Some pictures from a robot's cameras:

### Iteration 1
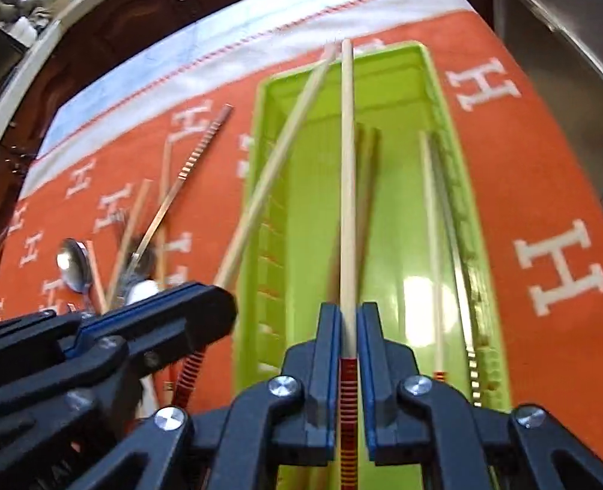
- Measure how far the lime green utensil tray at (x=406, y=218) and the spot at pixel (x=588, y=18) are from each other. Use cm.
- 57.1 cm
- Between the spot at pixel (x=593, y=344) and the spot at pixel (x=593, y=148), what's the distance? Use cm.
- 64.9 cm
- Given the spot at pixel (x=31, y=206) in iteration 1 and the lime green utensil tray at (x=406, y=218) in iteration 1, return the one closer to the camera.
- the lime green utensil tray at (x=406, y=218) in iteration 1

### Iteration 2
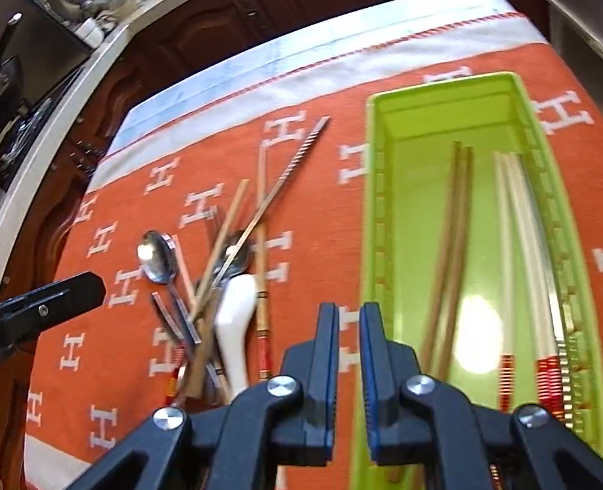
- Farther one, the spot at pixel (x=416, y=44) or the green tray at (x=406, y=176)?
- the spot at pixel (x=416, y=44)

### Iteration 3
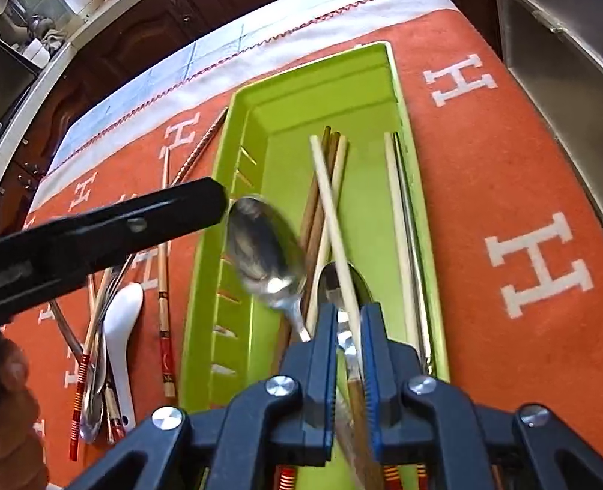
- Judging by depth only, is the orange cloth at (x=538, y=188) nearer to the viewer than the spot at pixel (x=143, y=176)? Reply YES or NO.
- YES
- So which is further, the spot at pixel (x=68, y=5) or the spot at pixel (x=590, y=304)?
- the spot at pixel (x=68, y=5)

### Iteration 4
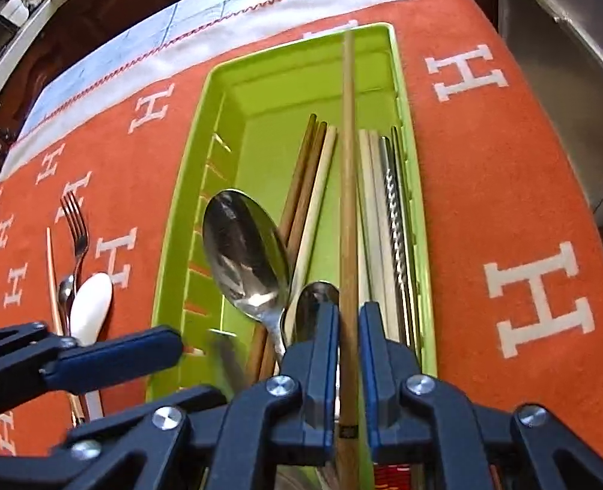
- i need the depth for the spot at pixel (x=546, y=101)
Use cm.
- 65.7 cm
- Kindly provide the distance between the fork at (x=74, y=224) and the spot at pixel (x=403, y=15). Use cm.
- 32.9 cm
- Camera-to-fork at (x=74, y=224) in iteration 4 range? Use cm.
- 28.4 cm

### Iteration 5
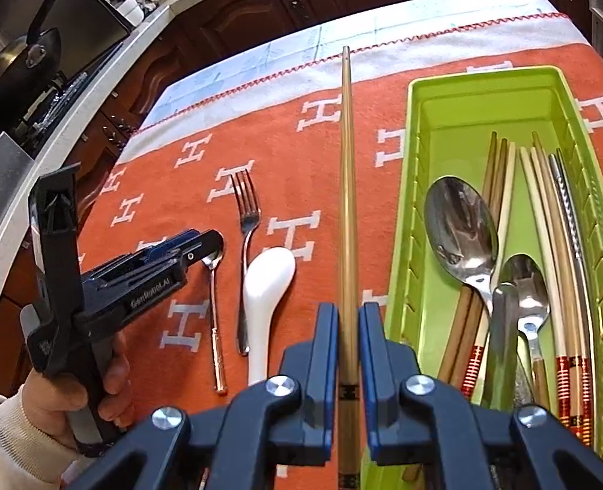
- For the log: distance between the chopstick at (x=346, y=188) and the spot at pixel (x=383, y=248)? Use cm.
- 10.7 cm
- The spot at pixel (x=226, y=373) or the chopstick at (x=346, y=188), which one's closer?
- the chopstick at (x=346, y=188)
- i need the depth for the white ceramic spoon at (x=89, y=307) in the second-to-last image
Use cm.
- 22.2 cm
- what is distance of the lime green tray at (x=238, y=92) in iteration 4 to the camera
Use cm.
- 22.7 cm

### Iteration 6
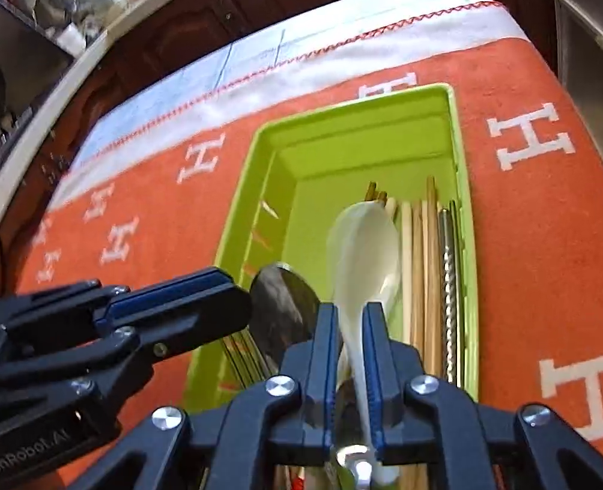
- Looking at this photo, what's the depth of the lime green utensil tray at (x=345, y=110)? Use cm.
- 19.3 cm
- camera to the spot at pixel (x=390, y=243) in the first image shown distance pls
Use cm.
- 20.8 cm
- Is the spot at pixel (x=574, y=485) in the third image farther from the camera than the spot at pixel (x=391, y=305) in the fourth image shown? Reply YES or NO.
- NO
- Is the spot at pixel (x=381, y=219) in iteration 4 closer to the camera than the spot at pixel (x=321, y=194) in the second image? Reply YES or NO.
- YES
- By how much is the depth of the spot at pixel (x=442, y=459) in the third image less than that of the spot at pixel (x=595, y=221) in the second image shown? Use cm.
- 12.9 cm
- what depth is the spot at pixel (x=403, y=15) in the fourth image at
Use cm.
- 24.0 cm
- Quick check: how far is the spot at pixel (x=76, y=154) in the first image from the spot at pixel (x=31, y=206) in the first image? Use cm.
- 11.1 cm
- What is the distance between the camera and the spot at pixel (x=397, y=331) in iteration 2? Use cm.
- 21.6 cm
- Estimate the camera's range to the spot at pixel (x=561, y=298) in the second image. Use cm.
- 16.9 cm
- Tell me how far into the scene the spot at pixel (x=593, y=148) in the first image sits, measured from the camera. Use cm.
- 55.3 cm
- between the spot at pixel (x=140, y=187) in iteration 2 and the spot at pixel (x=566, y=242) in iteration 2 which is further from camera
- the spot at pixel (x=140, y=187) in iteration 2
